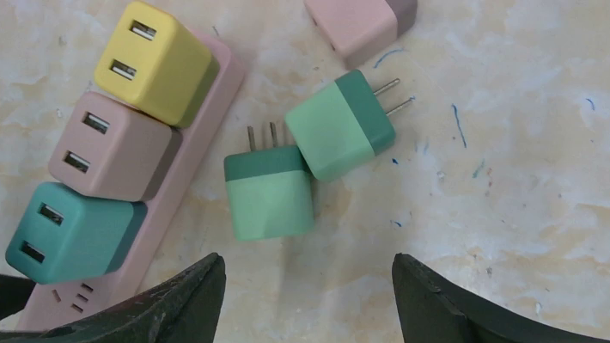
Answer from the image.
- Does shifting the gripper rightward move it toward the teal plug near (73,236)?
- No
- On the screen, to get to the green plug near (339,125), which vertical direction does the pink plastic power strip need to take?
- Up
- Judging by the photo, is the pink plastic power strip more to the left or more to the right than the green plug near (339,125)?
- Left
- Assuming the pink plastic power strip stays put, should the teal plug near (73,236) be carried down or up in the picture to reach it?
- Down
